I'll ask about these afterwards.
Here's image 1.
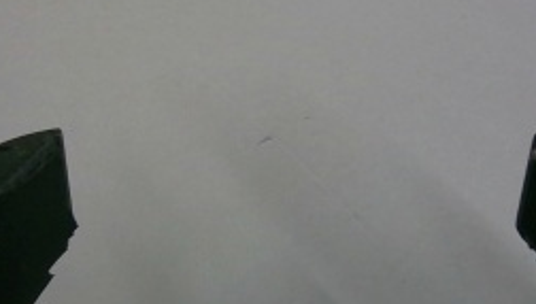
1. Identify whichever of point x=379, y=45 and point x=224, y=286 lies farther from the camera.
Point x=379, y=45
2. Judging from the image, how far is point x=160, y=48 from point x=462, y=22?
13.9 cm
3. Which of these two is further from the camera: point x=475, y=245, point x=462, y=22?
Point x=462, y=22
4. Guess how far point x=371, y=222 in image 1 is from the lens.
15.7 cm
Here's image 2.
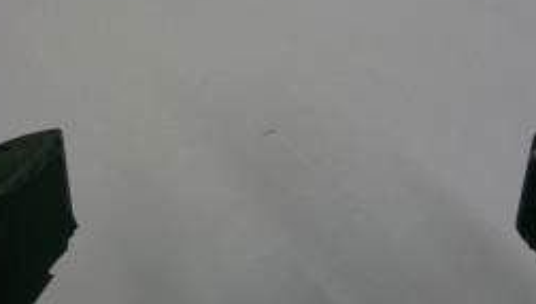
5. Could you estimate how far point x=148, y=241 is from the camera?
15.0 cm
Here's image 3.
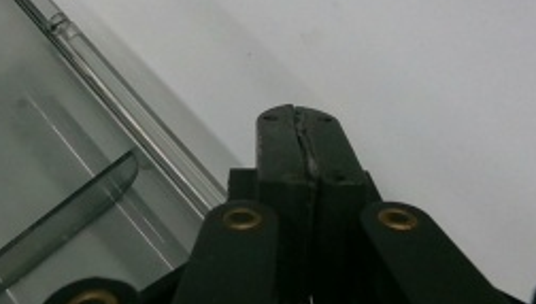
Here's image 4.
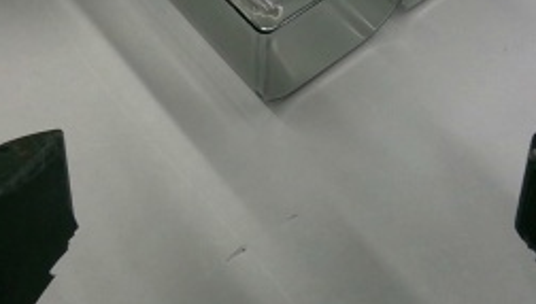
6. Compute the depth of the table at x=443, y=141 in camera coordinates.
14.9 cm
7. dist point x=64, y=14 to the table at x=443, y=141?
13.9 cm
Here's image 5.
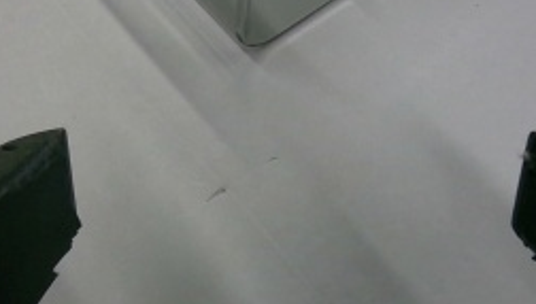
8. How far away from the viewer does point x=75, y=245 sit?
12.3 cm
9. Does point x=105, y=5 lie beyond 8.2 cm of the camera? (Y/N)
Y
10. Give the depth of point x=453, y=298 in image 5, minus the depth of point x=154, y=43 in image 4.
-3.1 cm
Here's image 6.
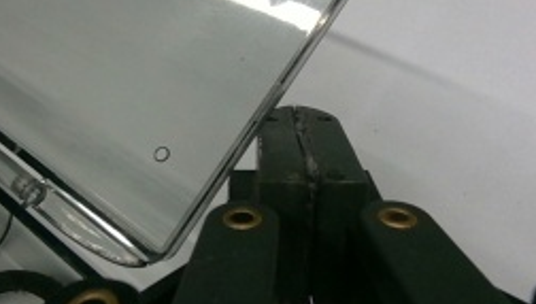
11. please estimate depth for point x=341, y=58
15.6 cm
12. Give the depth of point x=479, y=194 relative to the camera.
12.9 cm
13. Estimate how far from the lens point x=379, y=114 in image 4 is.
15.2 cm
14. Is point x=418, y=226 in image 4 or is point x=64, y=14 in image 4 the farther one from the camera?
Point x=64, y=14 in image 4
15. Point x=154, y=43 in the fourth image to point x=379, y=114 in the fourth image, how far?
8.1 cm
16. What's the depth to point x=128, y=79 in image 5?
14.2 cm
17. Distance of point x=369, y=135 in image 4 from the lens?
14.9 cm
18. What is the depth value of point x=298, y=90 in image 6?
15.1 cm
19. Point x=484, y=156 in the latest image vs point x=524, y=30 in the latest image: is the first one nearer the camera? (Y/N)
Y
